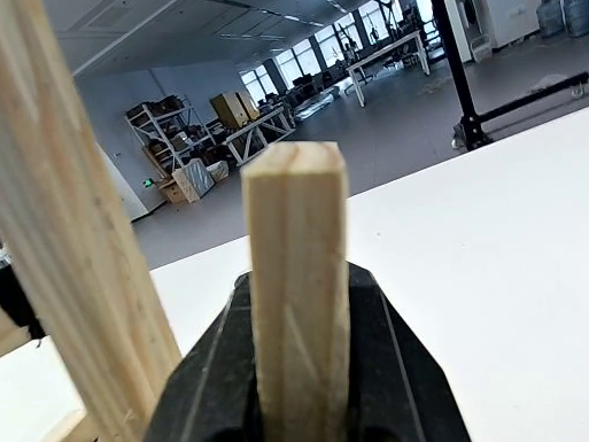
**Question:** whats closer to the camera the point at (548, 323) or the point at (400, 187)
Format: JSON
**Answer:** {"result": "point at (548, 323)"}

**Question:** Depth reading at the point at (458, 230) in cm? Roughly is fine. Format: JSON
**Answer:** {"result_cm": 27}

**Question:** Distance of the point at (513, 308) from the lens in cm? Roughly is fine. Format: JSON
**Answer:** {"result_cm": 18}

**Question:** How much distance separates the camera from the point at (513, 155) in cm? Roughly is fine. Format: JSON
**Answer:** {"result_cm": 33}

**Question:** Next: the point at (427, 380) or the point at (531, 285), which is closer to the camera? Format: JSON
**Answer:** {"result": "point at (427, 380)"}

